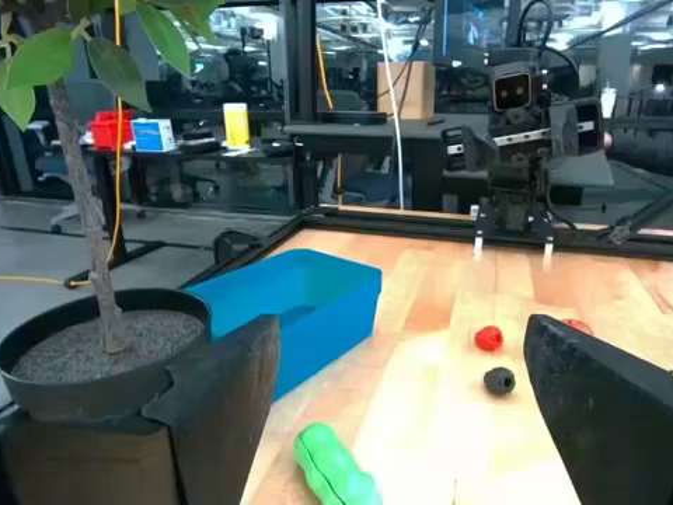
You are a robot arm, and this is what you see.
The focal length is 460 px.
Q: Homework: in the wrist camera image, how far above or below the gripper axis is the dark round plant pot located at (110, 397)? (Unit: centimetres) Leave out the unit. Positive means down.
A: +9.8
Q: You're trying to reach the dark round plant pot located at (110, 397). Move left or right?
A: left
Q: how far to strafe and how far to raise or lower to aim at the lumpy green pea pod located at (342, 484)
(Unit: centimetres) Leave out the unit. Count left and down as positive.
A: [+2.3, +15.6]
Q: What's the camera's distance to the lumpy green pea pod located at (342, 484)? (Unit: centimetres) Leave out the unit.
A: 26.0
